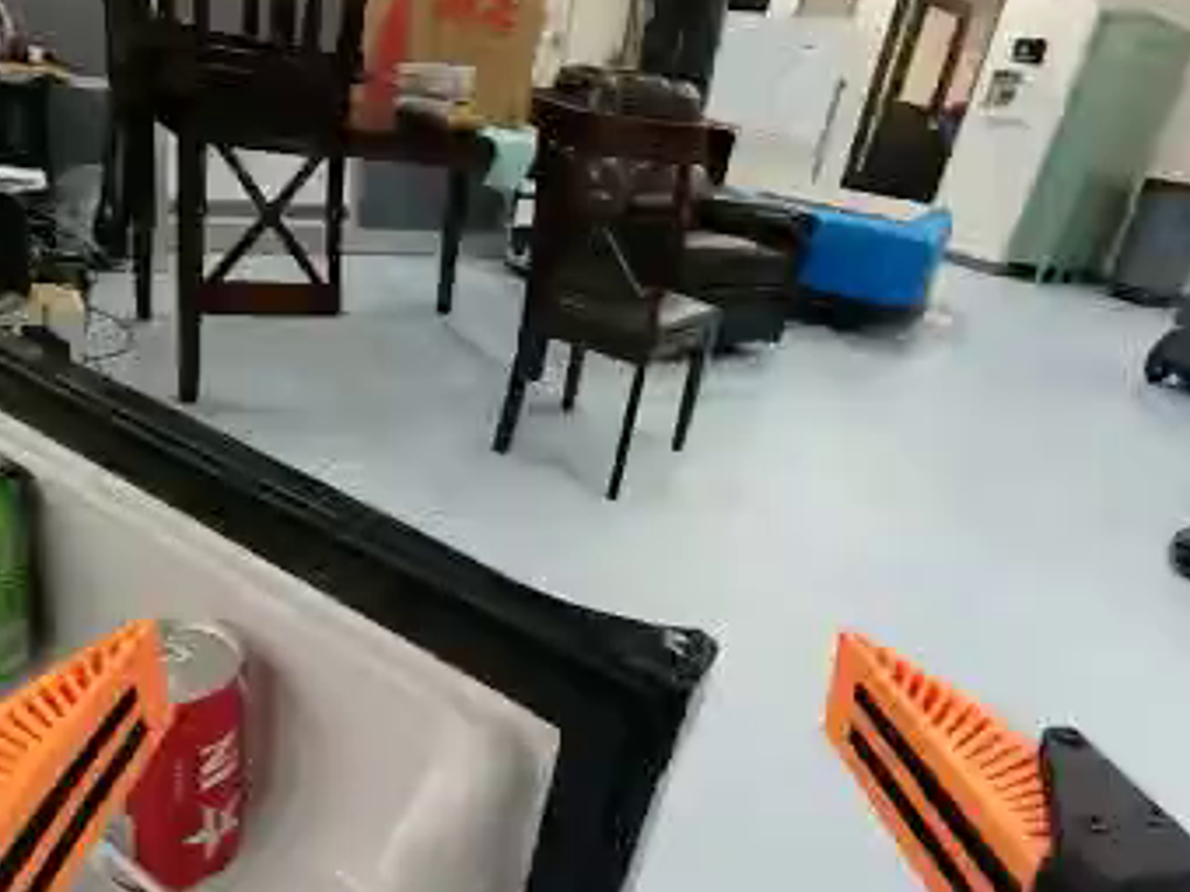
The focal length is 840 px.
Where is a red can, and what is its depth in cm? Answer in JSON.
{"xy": [176, 827], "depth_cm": 32.8}
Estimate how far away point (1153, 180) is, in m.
6.25
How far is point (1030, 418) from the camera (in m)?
3.40
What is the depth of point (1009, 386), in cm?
374.8
